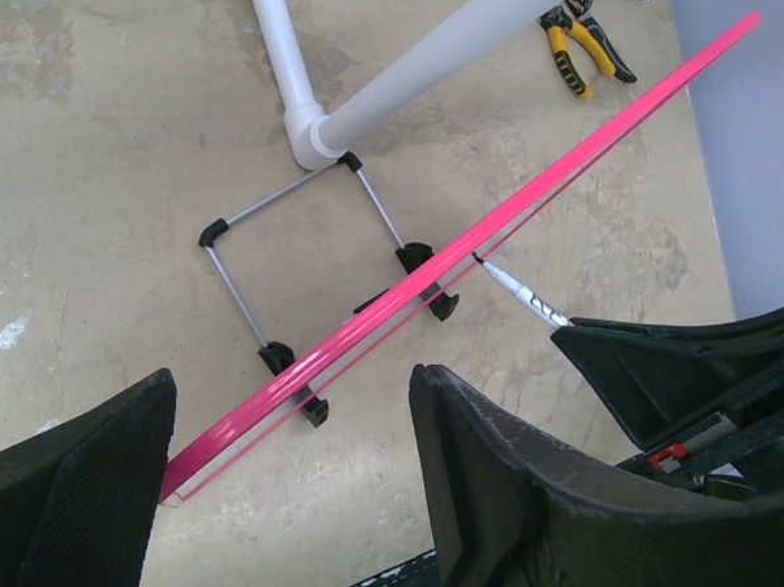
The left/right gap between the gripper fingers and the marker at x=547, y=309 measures 146 mm to the right.
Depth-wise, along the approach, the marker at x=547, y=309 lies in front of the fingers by 143 mm.
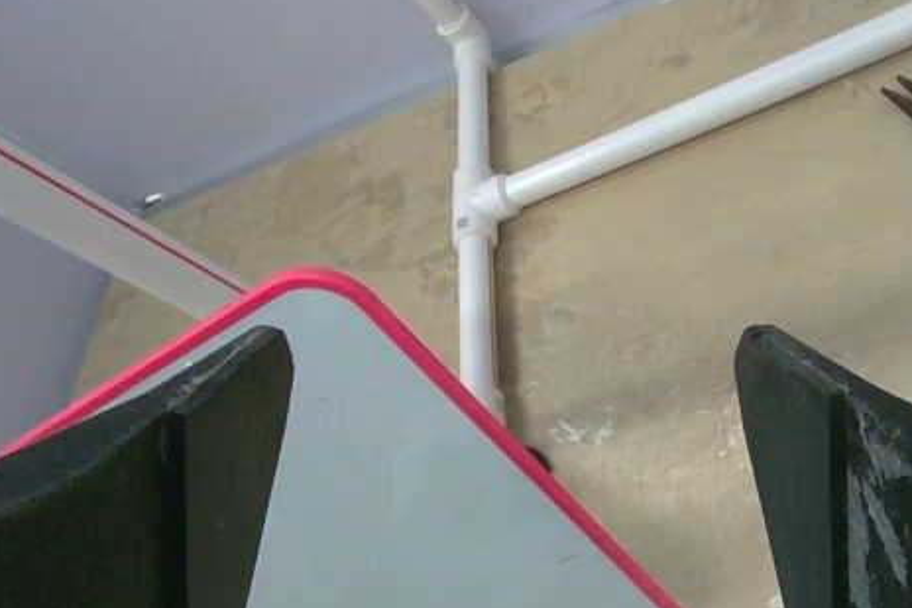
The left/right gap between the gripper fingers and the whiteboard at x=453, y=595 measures 30 mm to the left.
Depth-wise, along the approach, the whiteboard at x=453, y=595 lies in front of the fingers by 70 mm.
